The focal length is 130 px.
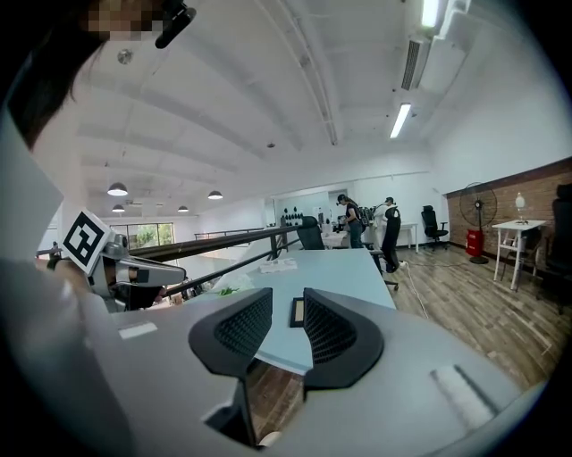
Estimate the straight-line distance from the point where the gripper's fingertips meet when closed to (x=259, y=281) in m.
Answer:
0.67

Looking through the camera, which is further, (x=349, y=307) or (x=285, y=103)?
(x=285, y=103)

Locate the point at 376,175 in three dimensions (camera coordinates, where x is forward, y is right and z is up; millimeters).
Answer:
(3271, 2532, 1321)

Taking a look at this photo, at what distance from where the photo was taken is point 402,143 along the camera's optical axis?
282.4 centimetres

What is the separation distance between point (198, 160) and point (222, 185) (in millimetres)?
2093

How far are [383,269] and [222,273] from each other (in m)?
1.71

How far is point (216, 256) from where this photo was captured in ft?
16.25

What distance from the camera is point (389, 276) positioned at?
1.85 metres

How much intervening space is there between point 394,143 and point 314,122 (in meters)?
2.43

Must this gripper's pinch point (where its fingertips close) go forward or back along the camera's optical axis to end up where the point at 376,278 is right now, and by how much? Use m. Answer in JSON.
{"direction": "forward", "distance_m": 0.440}

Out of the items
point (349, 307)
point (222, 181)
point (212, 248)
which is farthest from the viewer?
point (222, 181)

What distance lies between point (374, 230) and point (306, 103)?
331.0cm

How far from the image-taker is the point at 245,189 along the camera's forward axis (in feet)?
16.72

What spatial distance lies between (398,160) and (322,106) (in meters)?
2.58

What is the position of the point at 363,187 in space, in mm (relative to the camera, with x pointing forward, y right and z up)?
(3484, 2184, 982)

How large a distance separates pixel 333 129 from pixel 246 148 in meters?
2.59

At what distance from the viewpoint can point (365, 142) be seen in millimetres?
3315

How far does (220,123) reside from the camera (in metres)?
2.68

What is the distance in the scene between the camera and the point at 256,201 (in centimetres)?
488.6

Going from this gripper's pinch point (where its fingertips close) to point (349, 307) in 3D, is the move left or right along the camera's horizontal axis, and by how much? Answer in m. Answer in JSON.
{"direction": "right", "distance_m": 0.044}

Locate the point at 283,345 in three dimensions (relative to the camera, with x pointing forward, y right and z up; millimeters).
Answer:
(262, -7, -306)

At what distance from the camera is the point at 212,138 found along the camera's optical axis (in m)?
3.07

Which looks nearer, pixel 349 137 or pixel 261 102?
pixel 261 102

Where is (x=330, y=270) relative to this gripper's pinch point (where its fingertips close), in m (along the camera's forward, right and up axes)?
(0.659, 0.269, -0.236)

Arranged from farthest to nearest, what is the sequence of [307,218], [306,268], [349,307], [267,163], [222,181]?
[222,181], [267,163], [307,218], [306,268], [349,307]

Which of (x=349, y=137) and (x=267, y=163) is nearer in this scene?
(x=349, y=137)

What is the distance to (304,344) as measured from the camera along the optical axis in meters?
0.26
